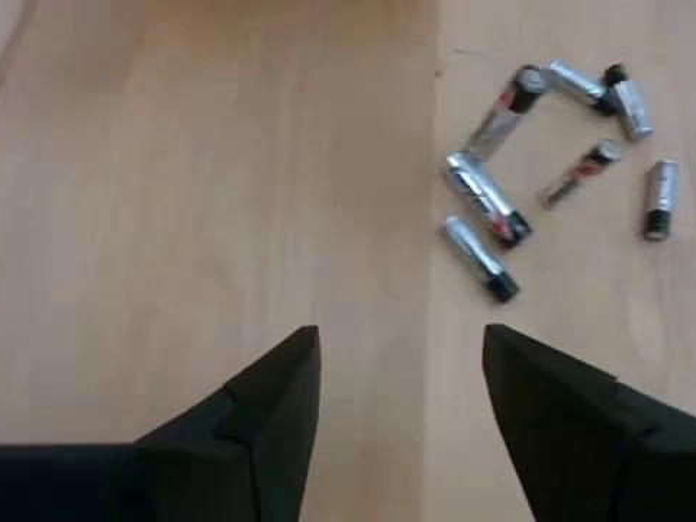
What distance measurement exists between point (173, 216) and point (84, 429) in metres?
0.083

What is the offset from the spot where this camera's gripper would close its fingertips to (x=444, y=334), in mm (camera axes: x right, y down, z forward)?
(27, 11, 82)

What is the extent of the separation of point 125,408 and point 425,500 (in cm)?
11.0

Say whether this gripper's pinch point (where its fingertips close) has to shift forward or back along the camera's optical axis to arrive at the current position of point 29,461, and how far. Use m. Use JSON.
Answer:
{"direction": "back", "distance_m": 0.073}

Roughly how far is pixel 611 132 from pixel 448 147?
3.69 inches

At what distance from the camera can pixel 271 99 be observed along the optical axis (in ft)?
0.712

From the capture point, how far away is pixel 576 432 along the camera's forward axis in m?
0.068

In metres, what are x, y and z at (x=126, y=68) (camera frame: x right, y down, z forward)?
(-0.099, -0.086, 0.211)

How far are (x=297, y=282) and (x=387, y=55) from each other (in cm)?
12.8

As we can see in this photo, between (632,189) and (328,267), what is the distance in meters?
0.161

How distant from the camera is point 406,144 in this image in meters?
0.220

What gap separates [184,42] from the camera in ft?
0.723

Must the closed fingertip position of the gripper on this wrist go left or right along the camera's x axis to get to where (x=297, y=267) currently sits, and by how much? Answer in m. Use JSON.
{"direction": "left", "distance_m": 0.032}

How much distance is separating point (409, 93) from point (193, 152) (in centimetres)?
10.7

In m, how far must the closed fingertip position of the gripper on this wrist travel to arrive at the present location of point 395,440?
0.080

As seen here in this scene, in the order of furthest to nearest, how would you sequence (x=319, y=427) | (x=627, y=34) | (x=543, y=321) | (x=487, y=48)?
1. (x=627, y=34)
2. (x=487, y=48)
3. (x=543, y=321)
4. (x=319, y=427)

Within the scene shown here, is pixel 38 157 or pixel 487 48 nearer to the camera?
pixel 38 157

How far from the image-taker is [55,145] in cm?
19.3

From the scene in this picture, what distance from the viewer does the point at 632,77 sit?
0.857ft

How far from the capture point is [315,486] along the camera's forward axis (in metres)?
0.164

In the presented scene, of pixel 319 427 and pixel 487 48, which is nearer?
pixel 319 427

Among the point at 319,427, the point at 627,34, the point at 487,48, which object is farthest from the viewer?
the point at 627,34

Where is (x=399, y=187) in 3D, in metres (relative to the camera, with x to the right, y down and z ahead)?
(0.023, -0.033, 0.211)

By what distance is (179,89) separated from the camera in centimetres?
21.1

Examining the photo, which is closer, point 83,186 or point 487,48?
point 83,186

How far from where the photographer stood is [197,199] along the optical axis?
194 mm

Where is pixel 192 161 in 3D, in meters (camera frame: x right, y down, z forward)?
(-0.066, -0.042, 0.200)
